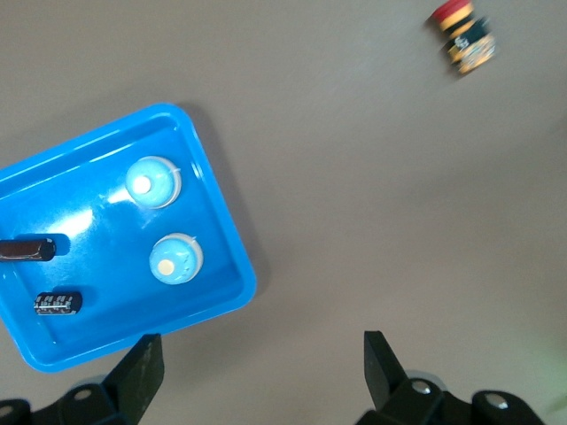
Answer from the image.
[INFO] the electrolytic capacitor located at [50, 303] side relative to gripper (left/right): left
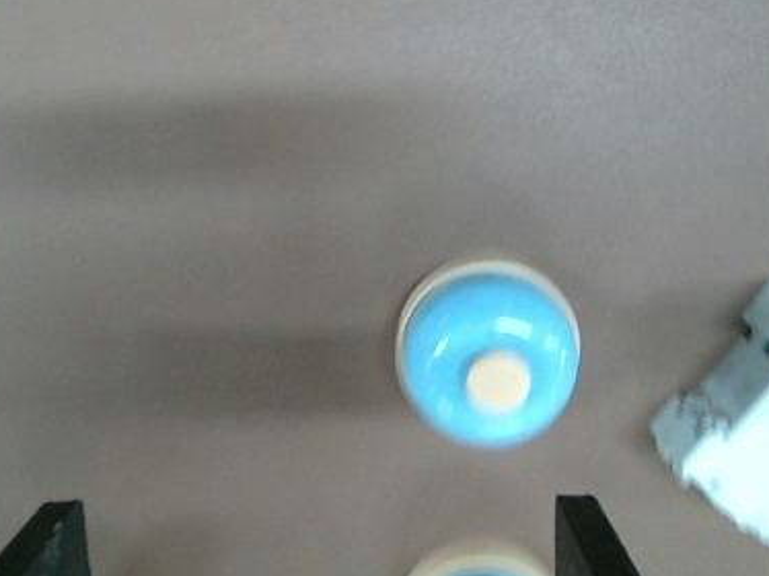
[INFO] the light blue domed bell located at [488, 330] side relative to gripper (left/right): right
